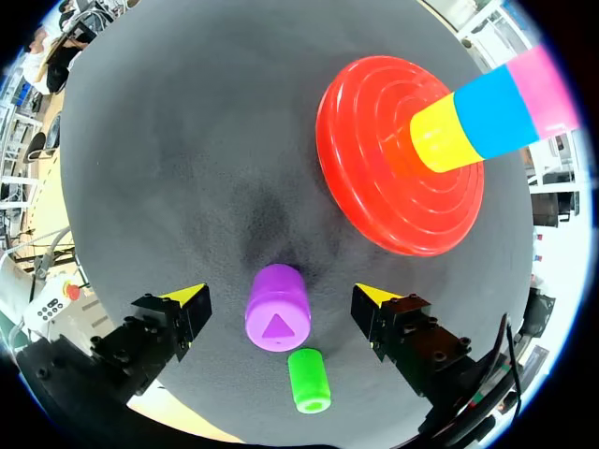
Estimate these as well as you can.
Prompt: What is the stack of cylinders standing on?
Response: A round ridged base

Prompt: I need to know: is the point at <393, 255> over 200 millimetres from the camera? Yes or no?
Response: no

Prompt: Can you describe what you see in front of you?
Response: A grey work surface holds a red round base with yellow, blue and pink pieces stacked on it, while a purple piece and a green piece lie near my open black gripper, with a room visible around the edges.

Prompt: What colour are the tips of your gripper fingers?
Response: Yellow and black

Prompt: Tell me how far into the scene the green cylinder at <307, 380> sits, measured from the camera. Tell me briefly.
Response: Seen from the camera, the green cylinder at <307, 380> lies at a depth of 98 millimetres.

